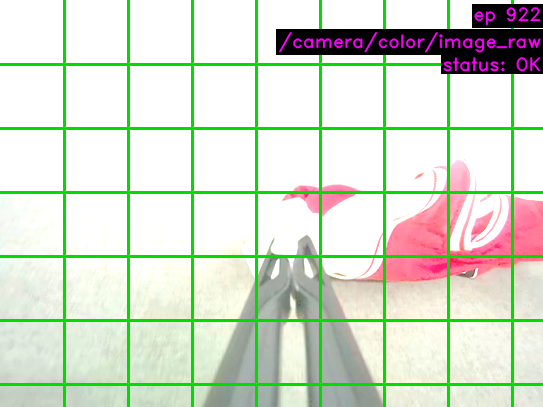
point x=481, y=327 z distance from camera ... 8.9 inches
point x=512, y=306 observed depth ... 9.8 inches
